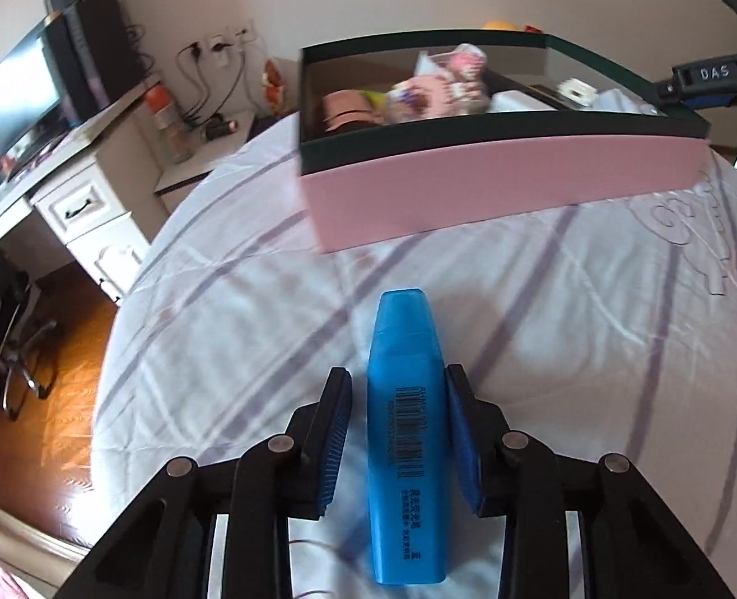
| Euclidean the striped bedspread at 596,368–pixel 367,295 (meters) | 0.101 |
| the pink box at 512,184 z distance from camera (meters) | 0.154 |
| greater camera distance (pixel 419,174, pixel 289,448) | pixel 419,174 |
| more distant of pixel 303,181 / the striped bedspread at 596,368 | pixel 303,181 |
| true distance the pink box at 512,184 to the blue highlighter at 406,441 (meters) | 0.130 |
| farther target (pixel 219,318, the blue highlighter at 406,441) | pixel 219,318 |
